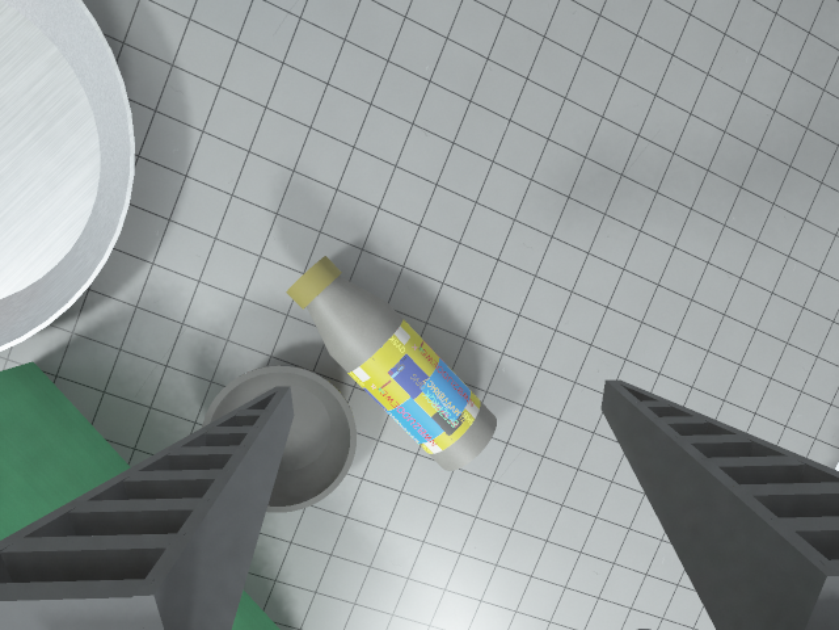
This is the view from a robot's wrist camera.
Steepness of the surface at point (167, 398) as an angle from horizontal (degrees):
0°
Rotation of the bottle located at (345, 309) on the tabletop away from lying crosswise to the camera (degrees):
47°
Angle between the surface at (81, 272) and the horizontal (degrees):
45°
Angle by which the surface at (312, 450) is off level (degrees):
1°
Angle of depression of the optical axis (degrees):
81°
